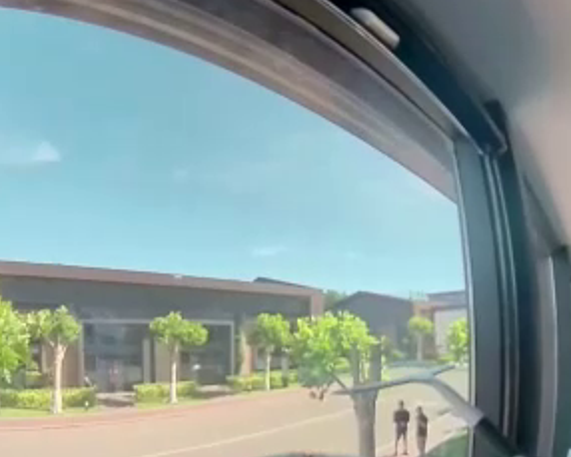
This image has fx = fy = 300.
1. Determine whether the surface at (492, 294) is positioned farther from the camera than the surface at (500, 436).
yes
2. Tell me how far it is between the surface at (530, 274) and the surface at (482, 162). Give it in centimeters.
about 24.7 centimeters
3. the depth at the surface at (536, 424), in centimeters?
about 39.9 centimeters
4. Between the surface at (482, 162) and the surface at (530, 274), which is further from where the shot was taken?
the surface at (482, 162)
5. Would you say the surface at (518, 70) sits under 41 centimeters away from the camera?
no
